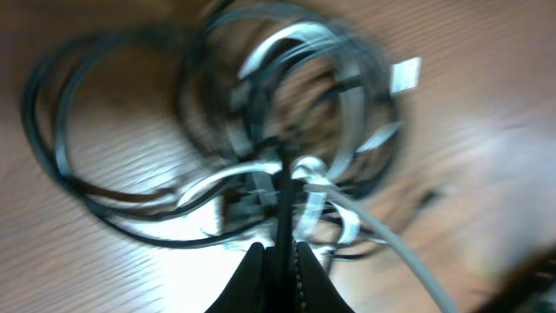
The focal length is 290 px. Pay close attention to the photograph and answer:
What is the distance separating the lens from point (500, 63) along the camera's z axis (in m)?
0.233

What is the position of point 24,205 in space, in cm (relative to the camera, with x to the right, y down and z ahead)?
(-11.4, 2.2, 12.8)

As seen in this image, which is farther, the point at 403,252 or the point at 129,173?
the point at 403,252

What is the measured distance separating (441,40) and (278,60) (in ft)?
0.420

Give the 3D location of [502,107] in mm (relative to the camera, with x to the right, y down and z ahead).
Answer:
(199, -44, 249)

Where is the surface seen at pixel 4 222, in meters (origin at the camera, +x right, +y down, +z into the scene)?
(-0.121, 0.029, 0.127)

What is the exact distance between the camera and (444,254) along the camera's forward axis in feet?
0.885

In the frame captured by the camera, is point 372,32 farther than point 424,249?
No

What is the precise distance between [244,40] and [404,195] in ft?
0.553

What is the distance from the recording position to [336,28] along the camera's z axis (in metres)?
0.166

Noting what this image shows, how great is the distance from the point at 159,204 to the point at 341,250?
134mm

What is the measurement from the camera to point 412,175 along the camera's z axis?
225 mm

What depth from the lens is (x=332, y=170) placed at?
0.625 ft

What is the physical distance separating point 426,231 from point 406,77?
0.138m

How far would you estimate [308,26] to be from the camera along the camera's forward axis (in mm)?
159

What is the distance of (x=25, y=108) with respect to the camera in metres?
0.120

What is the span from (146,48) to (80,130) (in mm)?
48

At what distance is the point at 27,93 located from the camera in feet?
0.390

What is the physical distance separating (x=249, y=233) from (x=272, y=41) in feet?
0.357

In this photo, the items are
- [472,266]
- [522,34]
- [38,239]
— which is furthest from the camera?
[472,266]

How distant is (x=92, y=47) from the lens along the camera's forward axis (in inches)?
4.87

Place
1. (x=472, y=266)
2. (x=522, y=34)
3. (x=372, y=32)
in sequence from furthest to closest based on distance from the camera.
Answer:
(x=472, y=266) > (x=522, y=34) > (x=372, y=32)

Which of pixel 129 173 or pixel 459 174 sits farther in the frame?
pixel 459 174
